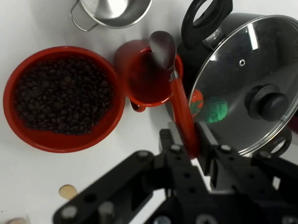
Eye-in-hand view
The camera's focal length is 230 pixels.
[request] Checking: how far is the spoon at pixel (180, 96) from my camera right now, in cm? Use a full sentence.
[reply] From the viewpoint of this photo, the spoon at pixel (180, 96) is 18.1cm away.
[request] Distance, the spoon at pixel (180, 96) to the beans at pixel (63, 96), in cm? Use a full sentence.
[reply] The straight-line distance between the spoon at pixel (180, 96) and the beans at pixel (63, 96) is 22.3cm.
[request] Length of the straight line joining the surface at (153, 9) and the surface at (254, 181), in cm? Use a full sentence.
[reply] The vector from the surface at (153, 9) to the surface at (254, 181) has a length of 32.4cm.
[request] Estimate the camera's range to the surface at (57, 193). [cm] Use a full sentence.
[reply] From the lens, the surface at (57, 193) is about 44.2cm away.
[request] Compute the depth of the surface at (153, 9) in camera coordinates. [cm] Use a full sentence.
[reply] The distance from the camera to the surface at (153, 9) comes out to 35.7cm.
